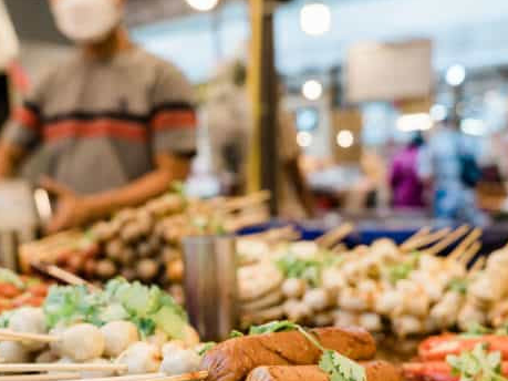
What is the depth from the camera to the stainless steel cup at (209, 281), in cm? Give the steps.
Opposite edges: (207, 233), (213, 341)
Real size across the line of sight ~ 12.3 cm
Apparent size = sqrt((213 - 207)**2 + (341 - 233)**2) = 108 px
Focal length ~ 920 px
Depth = focal length * real size / apparent size = 920 * 12.3 / 108 = 104.8 cm
